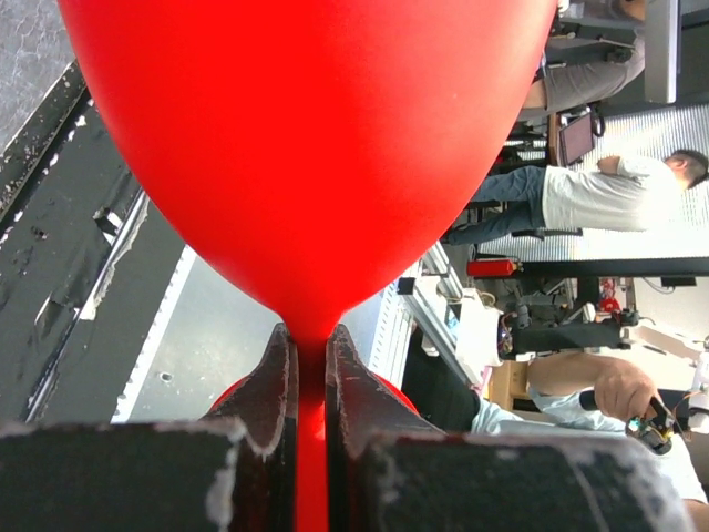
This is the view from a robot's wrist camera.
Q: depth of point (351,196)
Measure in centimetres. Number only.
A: 7.6
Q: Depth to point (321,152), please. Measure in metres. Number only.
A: 0.071
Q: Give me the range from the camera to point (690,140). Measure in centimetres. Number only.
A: 397.9
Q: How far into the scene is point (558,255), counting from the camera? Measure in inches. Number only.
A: 156.6
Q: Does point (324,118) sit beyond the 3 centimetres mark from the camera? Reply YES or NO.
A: YES.
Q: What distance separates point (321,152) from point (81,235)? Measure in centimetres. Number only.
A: 27.6
